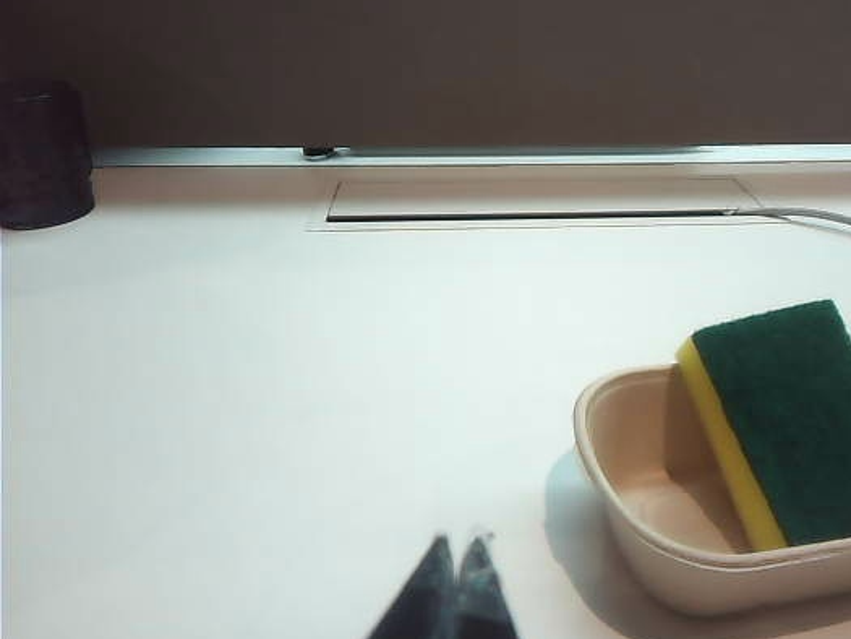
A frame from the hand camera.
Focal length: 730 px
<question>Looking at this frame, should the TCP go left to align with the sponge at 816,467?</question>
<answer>No.</answer>
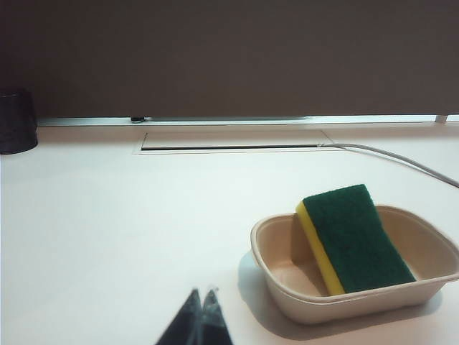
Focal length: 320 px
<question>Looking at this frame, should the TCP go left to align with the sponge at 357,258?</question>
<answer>No.</answer>
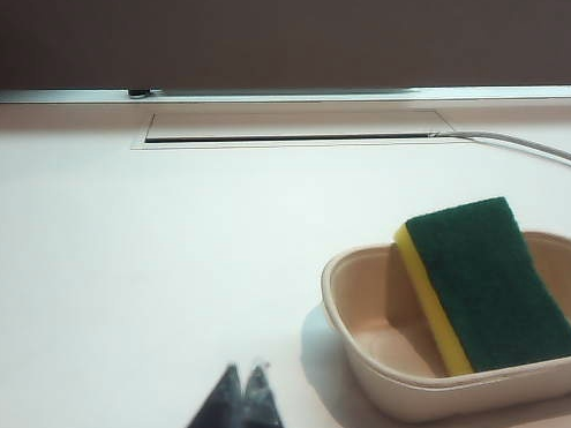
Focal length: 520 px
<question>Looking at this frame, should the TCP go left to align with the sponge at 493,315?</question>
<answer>No.</answer>
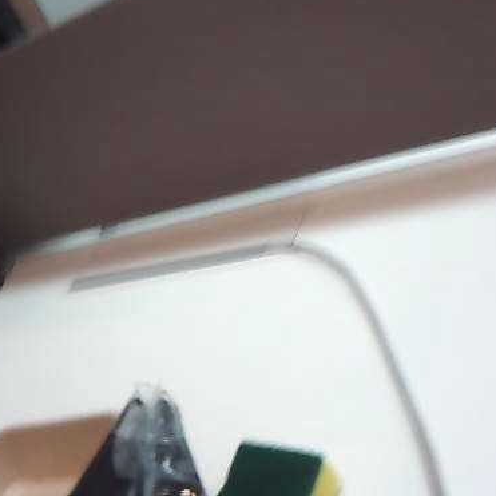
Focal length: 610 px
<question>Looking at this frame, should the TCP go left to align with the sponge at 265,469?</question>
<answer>No.</answer>
